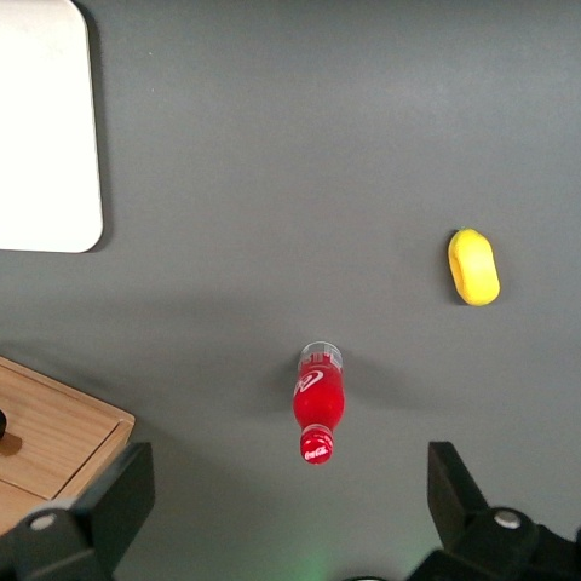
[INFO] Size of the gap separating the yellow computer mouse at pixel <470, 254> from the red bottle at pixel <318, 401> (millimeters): 149 mm
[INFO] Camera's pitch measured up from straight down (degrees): 15 degrees
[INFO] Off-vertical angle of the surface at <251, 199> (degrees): 90 degrees
